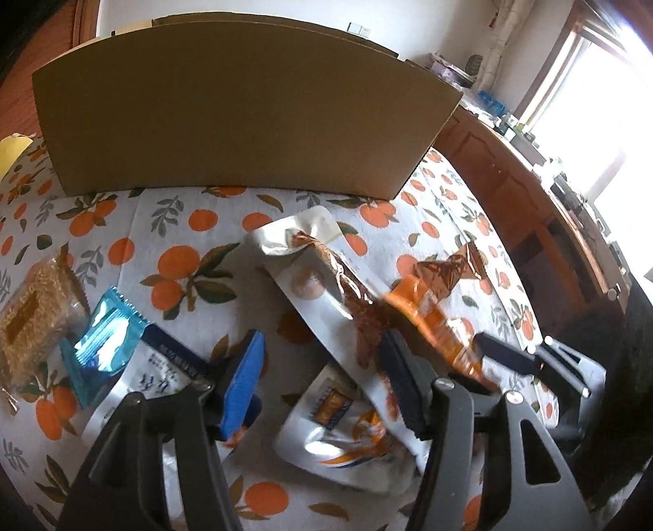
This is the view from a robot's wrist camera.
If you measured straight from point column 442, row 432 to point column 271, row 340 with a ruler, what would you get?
0.096 meters or so.
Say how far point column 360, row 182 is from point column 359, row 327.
I get 0.126 meters.
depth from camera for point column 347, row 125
Close to 0.143 meters.
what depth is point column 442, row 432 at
About 0.053 meters.
